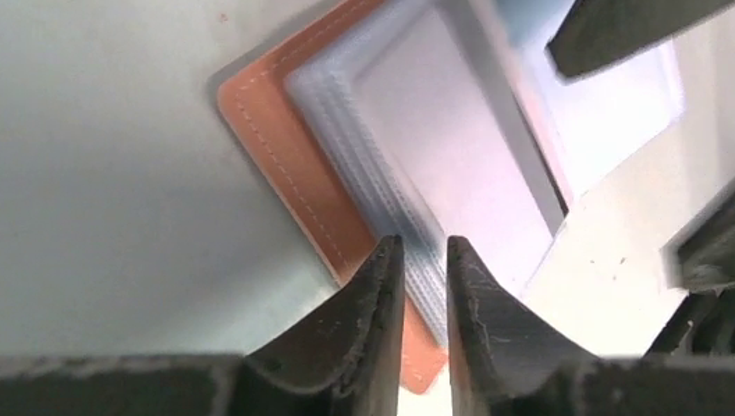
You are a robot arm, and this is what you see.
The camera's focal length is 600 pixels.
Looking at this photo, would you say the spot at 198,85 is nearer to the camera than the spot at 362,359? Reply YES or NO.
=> NO
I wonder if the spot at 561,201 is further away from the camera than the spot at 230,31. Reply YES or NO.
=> YES
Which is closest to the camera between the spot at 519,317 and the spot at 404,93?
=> the spot at 519,317
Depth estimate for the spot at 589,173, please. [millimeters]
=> about 206 mm
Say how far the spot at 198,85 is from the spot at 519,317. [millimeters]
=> about 81 mm
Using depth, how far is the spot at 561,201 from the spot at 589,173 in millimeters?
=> about 24 mm
